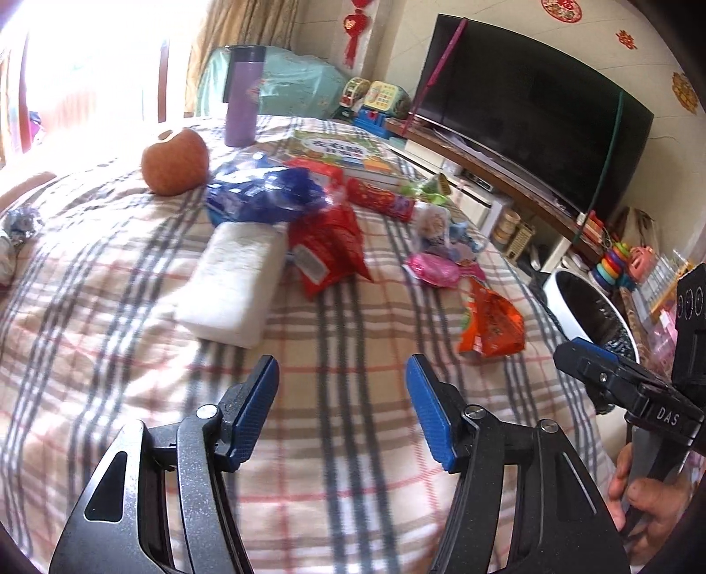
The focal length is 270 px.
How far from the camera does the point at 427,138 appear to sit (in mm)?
1151

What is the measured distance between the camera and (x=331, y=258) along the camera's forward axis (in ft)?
0.67

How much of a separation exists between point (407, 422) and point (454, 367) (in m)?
0.06

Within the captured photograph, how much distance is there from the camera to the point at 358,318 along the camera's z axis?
195mm

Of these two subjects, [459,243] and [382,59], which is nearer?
[459,243]

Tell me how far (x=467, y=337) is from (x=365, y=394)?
0.298 feet

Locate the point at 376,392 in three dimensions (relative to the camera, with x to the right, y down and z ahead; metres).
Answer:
(0.023, 0.064, 0.163)

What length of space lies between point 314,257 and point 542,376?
23.0 centimetres

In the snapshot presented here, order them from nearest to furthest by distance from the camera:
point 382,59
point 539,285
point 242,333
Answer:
point 242,333 < point 539,285 < point 382,59

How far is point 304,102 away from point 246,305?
1740 millimetres

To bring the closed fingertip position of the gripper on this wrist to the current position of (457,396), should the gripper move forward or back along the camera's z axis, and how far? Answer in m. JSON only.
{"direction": "back", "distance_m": 0.047}

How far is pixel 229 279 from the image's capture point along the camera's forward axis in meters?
0.15

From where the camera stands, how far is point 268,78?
4.350ft

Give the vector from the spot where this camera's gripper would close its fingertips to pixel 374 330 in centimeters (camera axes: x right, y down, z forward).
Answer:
(2.5, -0.6, 6.0)

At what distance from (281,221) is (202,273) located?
63 mm

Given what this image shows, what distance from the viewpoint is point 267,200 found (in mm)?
161

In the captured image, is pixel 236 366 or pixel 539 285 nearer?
pixel 236 366

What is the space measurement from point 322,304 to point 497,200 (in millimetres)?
1199

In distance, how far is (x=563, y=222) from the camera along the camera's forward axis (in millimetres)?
830

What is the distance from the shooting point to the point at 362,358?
175 millimetres

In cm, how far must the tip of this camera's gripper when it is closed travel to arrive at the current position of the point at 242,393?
5.5

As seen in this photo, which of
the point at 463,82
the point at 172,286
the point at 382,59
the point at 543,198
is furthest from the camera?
the point at 382,59

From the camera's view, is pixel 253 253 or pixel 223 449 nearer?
pixel 223 449

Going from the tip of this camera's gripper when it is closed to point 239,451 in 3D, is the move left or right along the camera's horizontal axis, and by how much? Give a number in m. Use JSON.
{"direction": "left", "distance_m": 0.029}

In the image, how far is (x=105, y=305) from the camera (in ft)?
0.50

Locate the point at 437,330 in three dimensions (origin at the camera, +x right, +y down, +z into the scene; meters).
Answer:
(0.079, 0.033, 0.209)

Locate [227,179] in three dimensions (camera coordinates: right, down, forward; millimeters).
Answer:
(-86, -84, 183)
